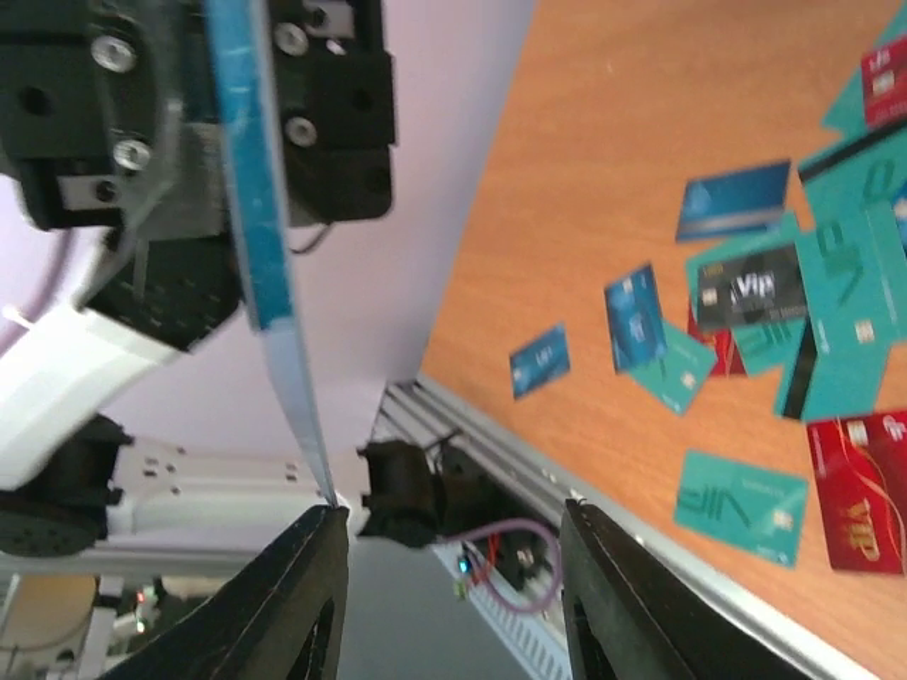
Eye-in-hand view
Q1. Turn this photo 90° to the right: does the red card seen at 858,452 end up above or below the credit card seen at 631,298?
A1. Below

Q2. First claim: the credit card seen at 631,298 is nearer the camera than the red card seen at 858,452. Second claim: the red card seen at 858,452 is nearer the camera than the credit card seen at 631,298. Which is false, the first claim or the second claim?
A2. The first claim

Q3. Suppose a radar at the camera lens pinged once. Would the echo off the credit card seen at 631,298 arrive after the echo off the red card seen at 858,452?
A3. Yes

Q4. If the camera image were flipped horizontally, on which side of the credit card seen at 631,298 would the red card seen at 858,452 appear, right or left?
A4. Left

